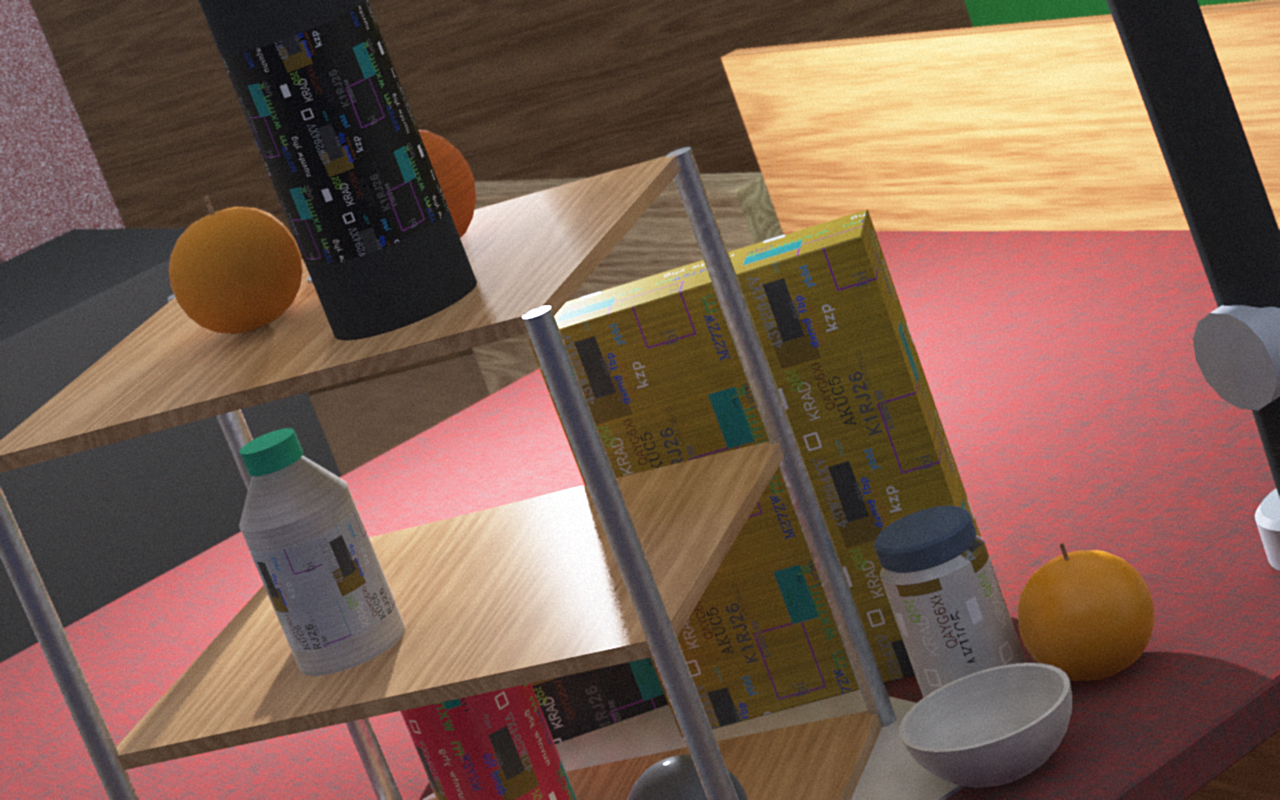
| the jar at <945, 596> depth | 5.3 feet |
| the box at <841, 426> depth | 5.5 feet |
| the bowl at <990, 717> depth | 5.3 feet |
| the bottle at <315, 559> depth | 5.0 feet |
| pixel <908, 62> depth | 8.4 feet |
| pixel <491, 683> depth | 4.7 feet |
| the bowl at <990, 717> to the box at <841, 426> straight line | 0.6 feet |
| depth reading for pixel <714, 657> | 5.7 feet |
